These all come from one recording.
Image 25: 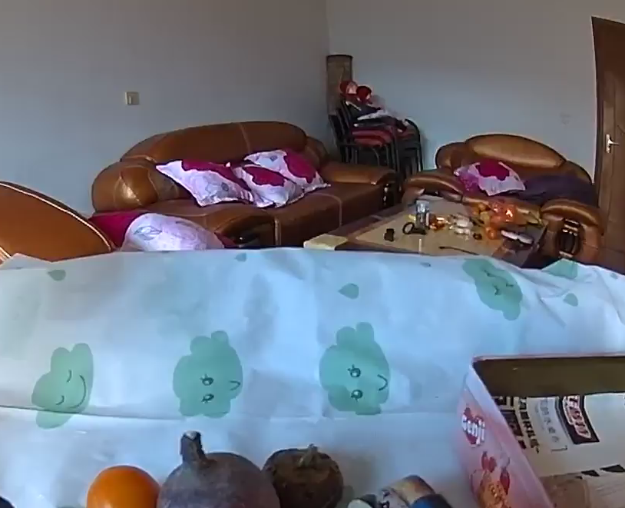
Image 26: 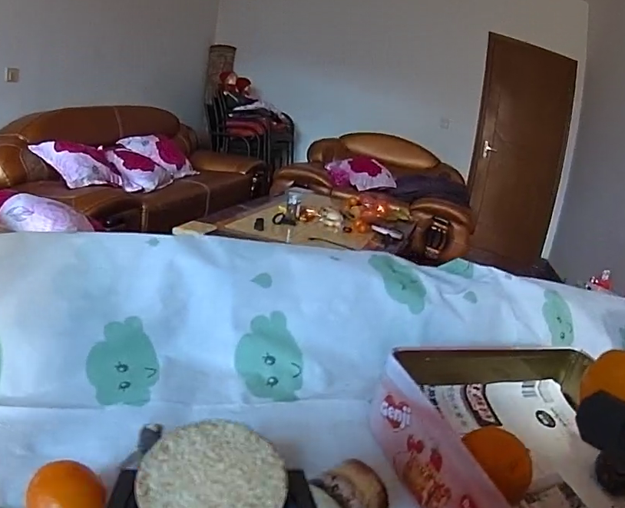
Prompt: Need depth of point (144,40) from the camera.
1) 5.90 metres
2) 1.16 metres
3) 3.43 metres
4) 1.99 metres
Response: 3

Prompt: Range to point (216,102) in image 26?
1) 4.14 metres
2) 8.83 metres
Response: 1

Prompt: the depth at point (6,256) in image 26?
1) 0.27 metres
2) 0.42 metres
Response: 1

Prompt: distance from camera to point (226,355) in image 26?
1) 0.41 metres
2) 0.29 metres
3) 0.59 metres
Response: 2

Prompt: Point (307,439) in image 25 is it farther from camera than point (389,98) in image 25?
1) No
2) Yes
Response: 1

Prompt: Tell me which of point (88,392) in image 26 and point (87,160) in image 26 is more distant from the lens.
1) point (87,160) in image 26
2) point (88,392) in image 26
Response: 1

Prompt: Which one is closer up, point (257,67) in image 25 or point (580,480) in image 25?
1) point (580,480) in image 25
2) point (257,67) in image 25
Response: 1

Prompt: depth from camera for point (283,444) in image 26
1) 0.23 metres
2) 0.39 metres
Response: 1

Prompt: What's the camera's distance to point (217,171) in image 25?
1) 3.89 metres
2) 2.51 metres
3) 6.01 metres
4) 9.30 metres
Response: 2

